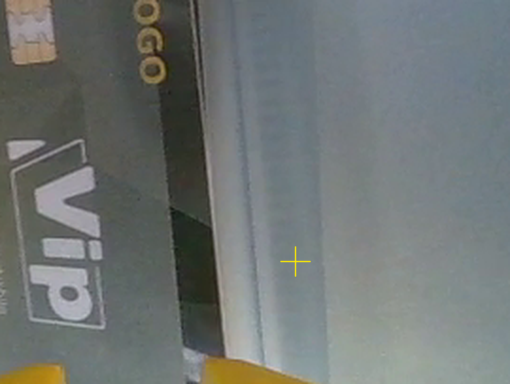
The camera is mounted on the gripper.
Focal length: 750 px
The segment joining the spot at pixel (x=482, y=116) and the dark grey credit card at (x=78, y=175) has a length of 5.7 cm.
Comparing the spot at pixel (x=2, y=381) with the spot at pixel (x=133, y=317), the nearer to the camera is the spot at pixel (x=2, y=381).
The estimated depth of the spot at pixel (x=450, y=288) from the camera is 10.6 cm.
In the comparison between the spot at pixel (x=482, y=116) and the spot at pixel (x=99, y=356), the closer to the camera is the spot at pixel (x=482, y=116).
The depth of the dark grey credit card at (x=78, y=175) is 11.3 cm.
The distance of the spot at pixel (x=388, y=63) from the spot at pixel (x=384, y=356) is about 4.1 cm.
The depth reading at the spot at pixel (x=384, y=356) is 11.2 cm.
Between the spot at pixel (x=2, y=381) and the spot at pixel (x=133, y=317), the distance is 3.6 cm.
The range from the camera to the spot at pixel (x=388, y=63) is 10.2 cm.
